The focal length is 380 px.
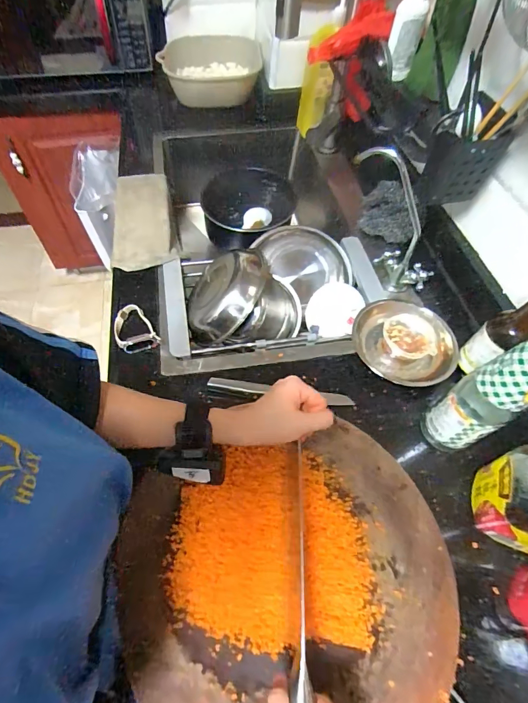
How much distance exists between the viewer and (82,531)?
0.908 ft

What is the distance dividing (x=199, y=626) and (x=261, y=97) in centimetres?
106.7

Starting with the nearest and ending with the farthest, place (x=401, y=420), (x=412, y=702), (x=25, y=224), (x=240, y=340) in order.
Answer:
(x=412, y=702)
(x=401, y=420)
(x=240, y=340)
(x=25, y=224)

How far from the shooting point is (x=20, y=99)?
1002mm

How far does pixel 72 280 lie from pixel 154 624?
59.45 inches

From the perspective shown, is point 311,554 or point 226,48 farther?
point 226,48

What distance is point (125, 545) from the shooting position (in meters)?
0.410

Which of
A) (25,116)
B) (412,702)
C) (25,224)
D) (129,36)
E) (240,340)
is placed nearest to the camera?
(412,702)

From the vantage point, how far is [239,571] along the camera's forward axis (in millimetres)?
405

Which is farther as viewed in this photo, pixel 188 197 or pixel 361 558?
pixel 188 197

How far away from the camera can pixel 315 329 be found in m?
0.649

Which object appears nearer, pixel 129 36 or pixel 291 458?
pixel 291 458

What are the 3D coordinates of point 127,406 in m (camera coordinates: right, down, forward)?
(-0.136, 0.052, 0.365)

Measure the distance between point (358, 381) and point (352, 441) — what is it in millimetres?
112

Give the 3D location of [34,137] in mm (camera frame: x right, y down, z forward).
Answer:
(-712, -665, 1060)

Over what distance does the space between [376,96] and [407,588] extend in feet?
2.580

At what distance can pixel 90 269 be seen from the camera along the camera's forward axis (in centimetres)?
154.7

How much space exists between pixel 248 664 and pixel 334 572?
0.373ft

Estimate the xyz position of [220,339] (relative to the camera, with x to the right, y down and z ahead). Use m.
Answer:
(-0.073, -0.022, 0.601)

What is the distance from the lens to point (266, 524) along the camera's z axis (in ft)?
1.396

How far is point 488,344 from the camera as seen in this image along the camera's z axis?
53.5cm

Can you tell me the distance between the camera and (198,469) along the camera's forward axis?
1.328 feet

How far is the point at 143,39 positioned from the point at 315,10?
491 mm
